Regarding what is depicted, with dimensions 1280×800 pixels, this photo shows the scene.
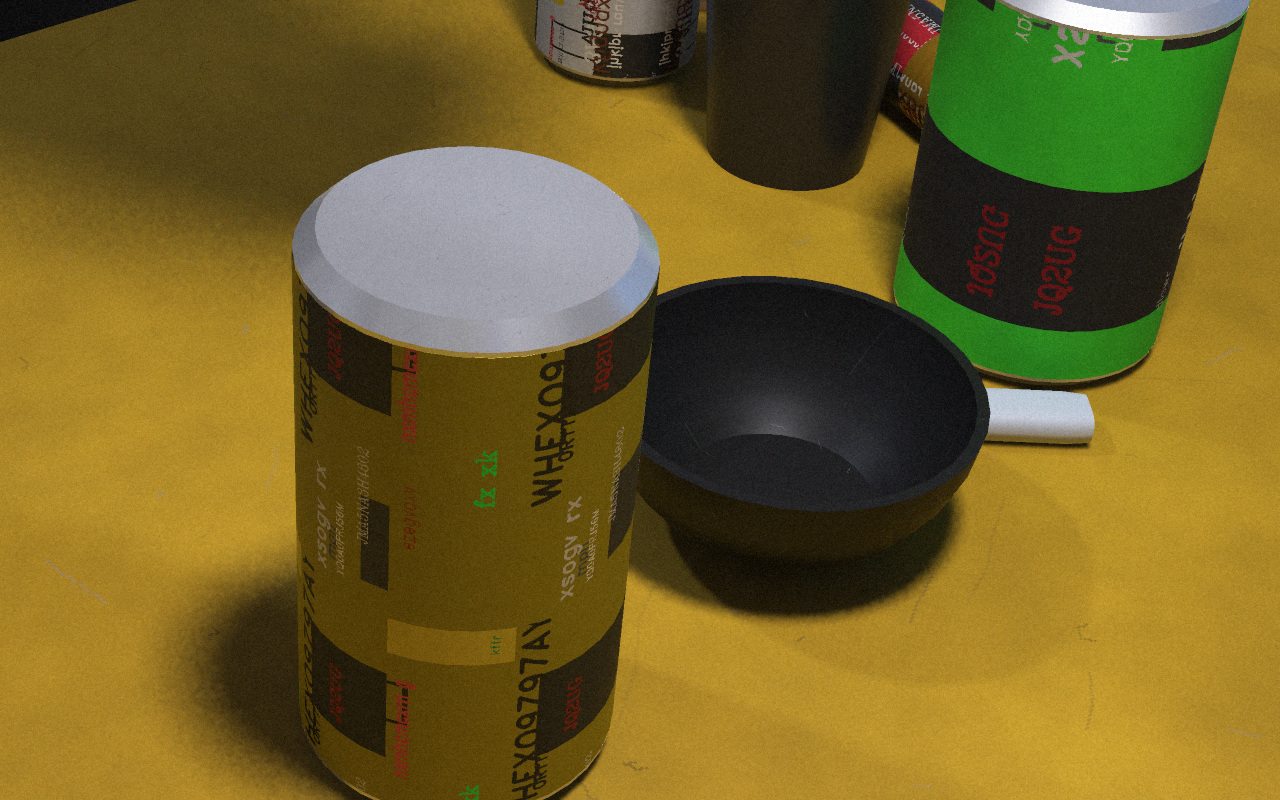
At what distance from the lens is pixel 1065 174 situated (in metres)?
0.525

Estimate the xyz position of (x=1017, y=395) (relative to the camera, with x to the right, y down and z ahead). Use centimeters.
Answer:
(9.8, -0.1, 54.7)

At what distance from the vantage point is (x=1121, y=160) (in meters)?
0.522

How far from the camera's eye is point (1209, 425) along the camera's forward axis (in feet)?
1.835

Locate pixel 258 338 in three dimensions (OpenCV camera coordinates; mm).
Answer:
(-100, -16, 555)

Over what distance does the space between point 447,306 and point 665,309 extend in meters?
0.166

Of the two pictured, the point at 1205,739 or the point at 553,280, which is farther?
the point at 1205,739

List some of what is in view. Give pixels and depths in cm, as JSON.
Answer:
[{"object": "can", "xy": [466, 468], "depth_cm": 37.0}]

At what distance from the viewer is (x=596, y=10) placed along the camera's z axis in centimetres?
66.3

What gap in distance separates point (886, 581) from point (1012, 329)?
0.302ft

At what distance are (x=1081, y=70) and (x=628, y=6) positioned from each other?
0.635 feet

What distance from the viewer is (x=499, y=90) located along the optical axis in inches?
26.54

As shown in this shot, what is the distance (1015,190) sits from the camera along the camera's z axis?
1.746 feet

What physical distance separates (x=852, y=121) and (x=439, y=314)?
0.297m

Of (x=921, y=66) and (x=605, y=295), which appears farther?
(x=921, y=66)

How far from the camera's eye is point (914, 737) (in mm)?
457

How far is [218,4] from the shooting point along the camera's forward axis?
706 millimetres
